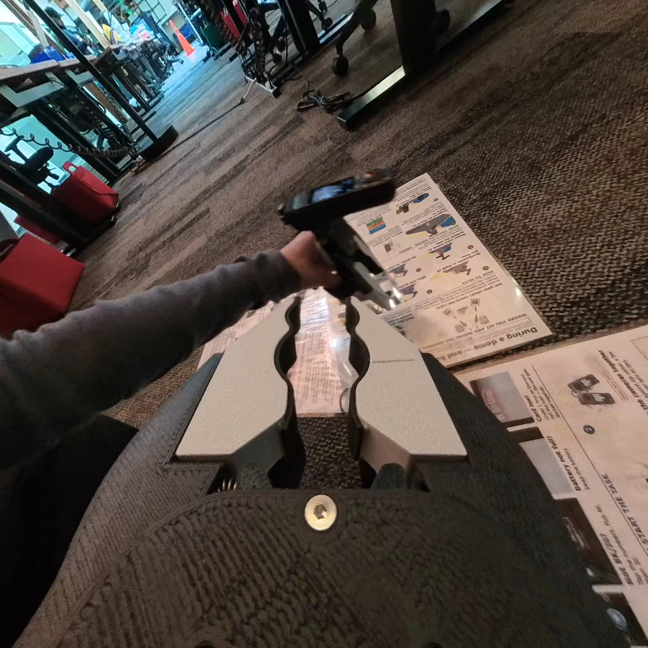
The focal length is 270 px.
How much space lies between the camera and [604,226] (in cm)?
36.9

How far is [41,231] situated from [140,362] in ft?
8.774

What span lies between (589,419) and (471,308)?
0.583ft

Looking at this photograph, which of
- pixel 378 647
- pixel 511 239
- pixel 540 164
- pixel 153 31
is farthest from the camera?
pixel 153 31

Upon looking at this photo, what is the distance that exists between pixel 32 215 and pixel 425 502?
92.06 inches

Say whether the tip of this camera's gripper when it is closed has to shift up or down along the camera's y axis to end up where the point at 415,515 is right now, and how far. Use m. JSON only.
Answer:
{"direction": "down", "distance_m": 0.048}

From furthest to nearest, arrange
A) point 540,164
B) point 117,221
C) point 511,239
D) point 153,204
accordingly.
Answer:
point 117,221
point 153,204
point 540,164
point 511,239

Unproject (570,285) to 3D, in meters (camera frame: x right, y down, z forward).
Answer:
(0.320, -0.050, 0.352)

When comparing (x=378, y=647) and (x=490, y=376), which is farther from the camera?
(x=490, y=376)

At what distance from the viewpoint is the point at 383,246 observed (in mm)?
542

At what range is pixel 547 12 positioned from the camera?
2.231 ft

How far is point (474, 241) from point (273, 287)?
0.347 meters

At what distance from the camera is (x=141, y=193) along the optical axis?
1794 mm

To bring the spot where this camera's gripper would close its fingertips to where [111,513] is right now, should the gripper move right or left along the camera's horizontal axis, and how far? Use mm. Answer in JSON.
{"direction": "left", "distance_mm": 42}

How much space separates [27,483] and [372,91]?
1158mm

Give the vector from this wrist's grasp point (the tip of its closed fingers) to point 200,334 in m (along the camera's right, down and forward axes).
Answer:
(-0.135, 0.026, 0.146)

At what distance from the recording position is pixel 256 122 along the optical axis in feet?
4.536

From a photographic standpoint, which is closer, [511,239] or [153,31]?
[511,239]

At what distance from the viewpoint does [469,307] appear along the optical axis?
399 millimetres

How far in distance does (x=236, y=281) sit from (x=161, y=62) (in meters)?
6.511

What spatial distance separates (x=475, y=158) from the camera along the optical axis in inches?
21.47

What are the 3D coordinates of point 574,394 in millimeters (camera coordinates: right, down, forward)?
(273, 76, 296)

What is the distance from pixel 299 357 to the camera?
0.502 meters

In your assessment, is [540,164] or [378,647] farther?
[540,164]

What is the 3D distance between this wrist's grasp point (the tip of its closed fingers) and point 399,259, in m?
0.397

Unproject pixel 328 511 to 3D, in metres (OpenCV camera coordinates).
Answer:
(0.001, 0.036, 0.052)

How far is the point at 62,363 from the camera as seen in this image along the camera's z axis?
0.799 ft
